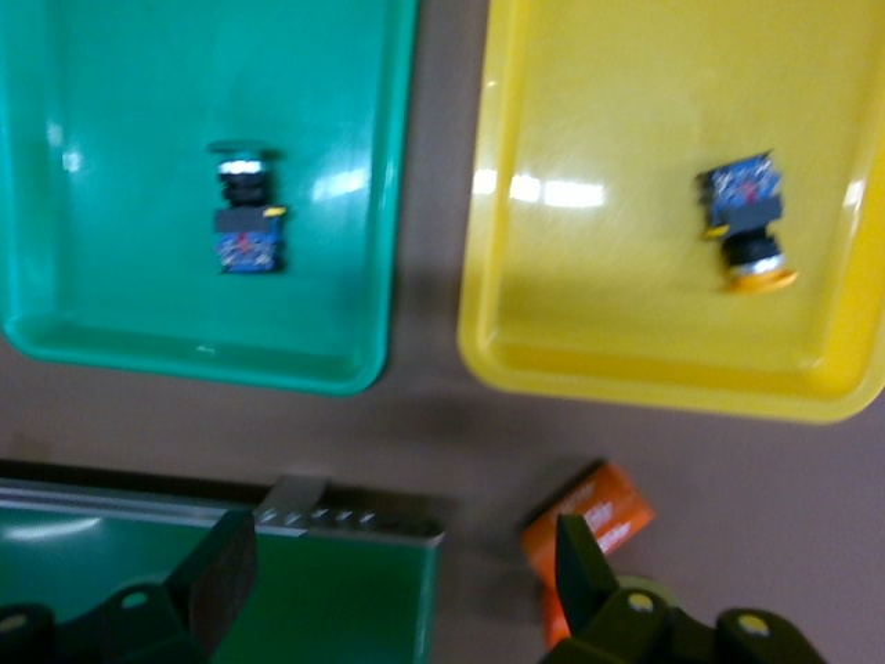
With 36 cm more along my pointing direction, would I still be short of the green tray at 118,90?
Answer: No.
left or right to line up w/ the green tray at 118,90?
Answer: left
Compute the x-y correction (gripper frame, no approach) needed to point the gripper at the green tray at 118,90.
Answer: Left by 19.6 cm, up by 19.3 cm.
